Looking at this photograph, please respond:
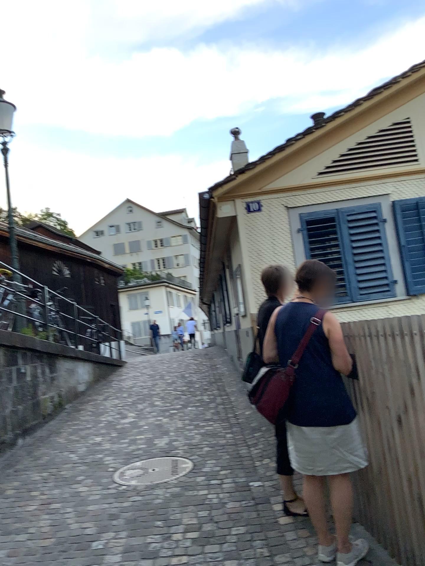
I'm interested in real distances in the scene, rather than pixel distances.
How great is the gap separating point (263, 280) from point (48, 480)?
270 centimetres

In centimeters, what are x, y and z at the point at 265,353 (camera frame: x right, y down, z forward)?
(31, 44, 268)

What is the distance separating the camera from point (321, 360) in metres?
2.50

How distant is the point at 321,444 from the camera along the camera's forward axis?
2.45m

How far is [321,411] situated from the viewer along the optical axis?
247 centimetres

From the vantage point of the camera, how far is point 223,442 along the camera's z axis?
4.89 meters

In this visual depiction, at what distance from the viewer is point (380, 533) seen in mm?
2441

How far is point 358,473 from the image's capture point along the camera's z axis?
263 centimetres

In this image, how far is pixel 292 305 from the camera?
264cm

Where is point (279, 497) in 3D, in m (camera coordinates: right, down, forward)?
(0.48, 1.58, 3.36)

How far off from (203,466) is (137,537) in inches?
50.2

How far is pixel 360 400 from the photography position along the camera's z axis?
245 centimetres

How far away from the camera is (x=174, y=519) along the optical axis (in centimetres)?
318

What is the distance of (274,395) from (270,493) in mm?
1402

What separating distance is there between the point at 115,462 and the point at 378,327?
3241 mm

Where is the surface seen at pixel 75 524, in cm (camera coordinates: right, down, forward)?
(-94, 171, 326)
